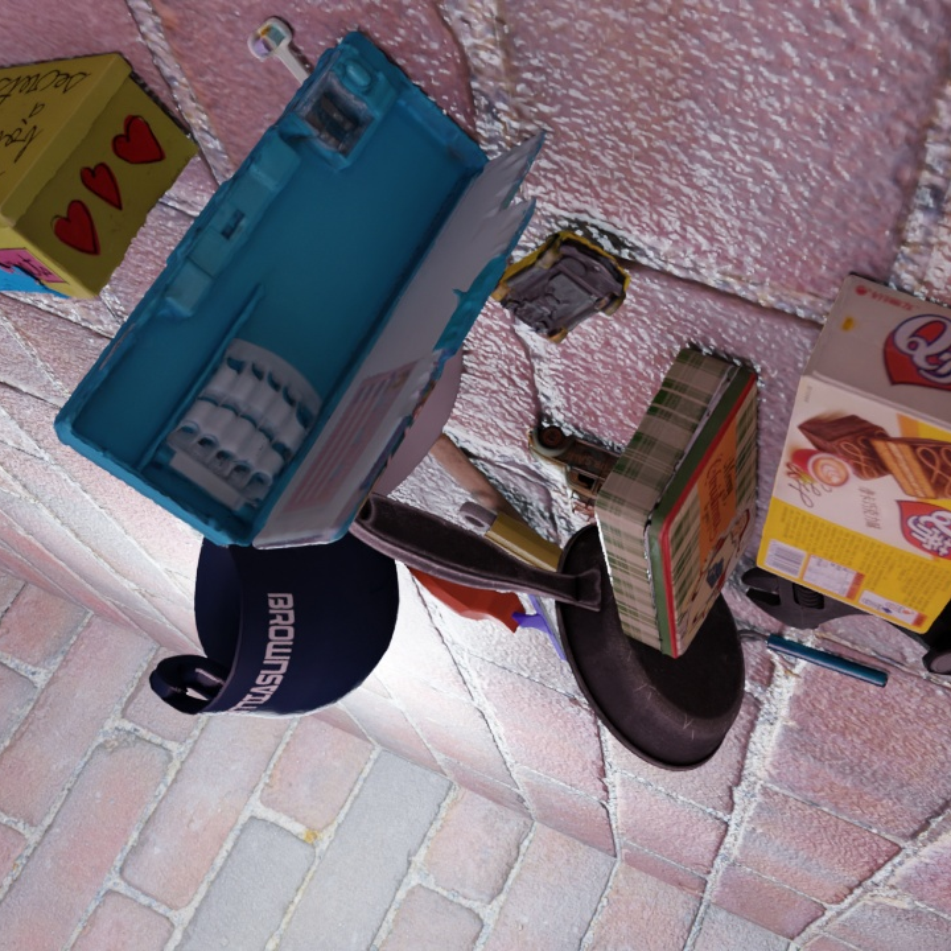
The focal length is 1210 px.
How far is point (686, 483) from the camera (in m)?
0.69
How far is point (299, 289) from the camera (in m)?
0.46
